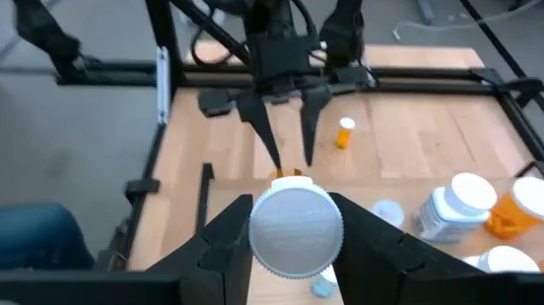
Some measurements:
(1) Is it the white round cap at (296, 222) or the small white-capped bottle at (453, 213) that's closer to the camera?
Solution: The white round cap.
(2) will need to grip the white round cap at (296, 222), how wide is it
Solution: 1.0 inches.
(3) Quick check: how far is the white round cap at (296, 222) from the small white-capped bottle at (453, 213)?
Solution: 11.3 inches.
